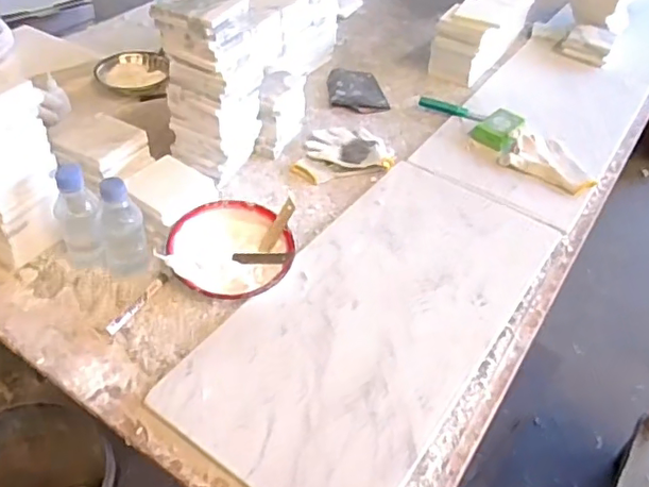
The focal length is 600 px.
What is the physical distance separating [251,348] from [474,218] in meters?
0.44

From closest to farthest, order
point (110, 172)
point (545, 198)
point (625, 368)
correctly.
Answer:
point (110, 172) → point (545, 198) → point (625, 368)

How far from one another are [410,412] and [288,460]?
15.9 cm

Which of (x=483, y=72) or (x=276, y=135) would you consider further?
(x=483, y=72)

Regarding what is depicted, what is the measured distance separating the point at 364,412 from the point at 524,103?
2.665ft

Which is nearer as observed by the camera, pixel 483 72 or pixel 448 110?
pixel 448 110

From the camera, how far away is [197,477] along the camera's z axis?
2.235 feet

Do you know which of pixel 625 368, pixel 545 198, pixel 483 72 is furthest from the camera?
pixel 625 368

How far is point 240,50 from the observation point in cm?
87.5

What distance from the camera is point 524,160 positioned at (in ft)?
3.60

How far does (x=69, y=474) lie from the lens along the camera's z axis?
141.8 cm

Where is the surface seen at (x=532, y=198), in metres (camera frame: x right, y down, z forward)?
(0.366, -0.079, 1.046)

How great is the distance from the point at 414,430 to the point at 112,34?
119.0 centimetres

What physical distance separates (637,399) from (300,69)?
1.33m

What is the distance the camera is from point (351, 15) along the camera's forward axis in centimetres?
158.0

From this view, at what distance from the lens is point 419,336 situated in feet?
2.69

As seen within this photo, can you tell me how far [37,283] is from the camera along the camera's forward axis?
0.87 metres

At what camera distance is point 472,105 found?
1.26 metres

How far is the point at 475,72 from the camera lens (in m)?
1.35

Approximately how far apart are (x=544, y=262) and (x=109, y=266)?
2.178 feet

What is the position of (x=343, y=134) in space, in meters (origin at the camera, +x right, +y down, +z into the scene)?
(0.037, -0.209, 1.145)

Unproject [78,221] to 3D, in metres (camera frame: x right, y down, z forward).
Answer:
(-0.345, -0.031, 0.849)
